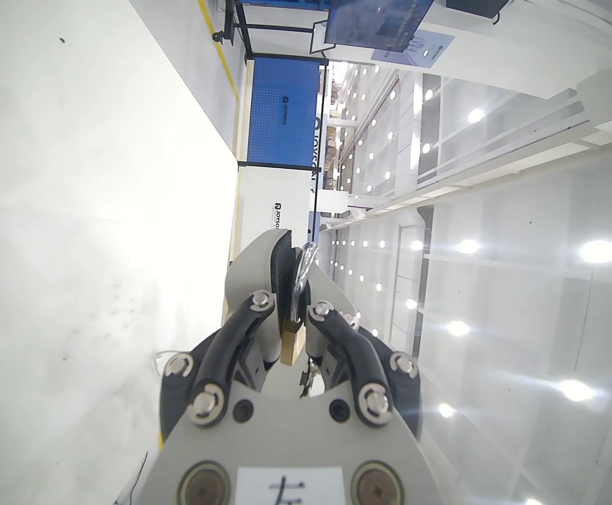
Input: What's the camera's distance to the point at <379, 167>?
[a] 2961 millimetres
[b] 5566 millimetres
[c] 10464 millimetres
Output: b
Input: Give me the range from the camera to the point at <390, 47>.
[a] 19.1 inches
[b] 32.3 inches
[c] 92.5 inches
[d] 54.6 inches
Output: c
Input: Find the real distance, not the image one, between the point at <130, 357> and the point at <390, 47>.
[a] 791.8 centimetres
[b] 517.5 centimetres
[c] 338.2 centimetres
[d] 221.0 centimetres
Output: c
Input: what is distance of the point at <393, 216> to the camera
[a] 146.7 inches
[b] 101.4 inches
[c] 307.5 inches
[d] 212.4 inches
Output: d
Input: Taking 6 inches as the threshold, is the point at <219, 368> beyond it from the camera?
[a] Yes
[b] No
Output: b
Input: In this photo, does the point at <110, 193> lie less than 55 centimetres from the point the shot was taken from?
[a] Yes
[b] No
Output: a
